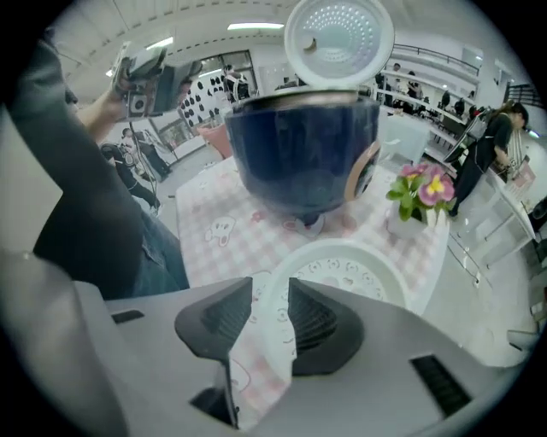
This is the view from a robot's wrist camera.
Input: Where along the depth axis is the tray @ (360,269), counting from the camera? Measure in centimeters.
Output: 19.5cm
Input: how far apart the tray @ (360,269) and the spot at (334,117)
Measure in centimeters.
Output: 23.6cm
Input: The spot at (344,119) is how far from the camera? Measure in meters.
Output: 0.117m
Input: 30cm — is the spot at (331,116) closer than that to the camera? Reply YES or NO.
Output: YES
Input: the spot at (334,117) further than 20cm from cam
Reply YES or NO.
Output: NO
